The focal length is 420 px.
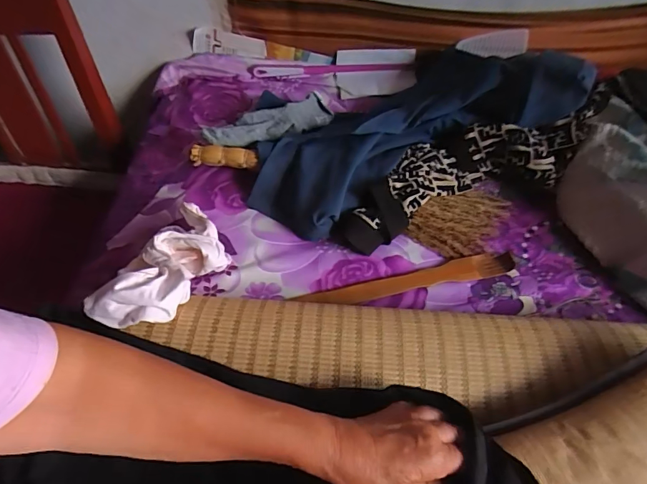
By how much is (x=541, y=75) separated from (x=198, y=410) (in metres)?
0.637

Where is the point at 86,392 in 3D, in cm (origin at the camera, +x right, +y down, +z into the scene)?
(-14.6, 9.3, 26.0)

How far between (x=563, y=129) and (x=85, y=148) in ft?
2.827

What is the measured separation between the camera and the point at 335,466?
0.293m

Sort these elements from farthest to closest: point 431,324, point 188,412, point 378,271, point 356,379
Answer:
1. point 378,271
2. point 431,324
3. point 356,379
4. point 188,412

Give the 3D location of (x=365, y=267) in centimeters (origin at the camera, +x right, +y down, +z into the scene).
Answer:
(5.7, 3.5, 57.6)

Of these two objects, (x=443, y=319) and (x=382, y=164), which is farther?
(x=382, y=164)

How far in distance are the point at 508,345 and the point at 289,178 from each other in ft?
1.212

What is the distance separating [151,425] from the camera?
0.274 metres

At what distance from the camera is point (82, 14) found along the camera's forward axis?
81.5 centimetres

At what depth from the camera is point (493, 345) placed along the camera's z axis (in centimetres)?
45.5

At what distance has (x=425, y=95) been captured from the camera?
2.333ft

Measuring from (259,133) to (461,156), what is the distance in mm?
325

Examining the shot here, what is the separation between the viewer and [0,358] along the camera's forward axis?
0.721 feet

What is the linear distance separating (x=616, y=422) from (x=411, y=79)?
25.78 inches

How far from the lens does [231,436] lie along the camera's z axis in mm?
286

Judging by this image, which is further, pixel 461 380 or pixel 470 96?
pixel 470 96

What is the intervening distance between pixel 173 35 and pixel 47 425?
31.39 inches

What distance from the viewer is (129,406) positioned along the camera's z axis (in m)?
0.269

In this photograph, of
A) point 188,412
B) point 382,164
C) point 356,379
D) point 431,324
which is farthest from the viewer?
point 382,164

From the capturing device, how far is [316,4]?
0.758m

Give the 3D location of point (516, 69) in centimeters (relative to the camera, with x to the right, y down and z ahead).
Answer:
(29.4, -26.4, 64.5)

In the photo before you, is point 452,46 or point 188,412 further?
point 452,46
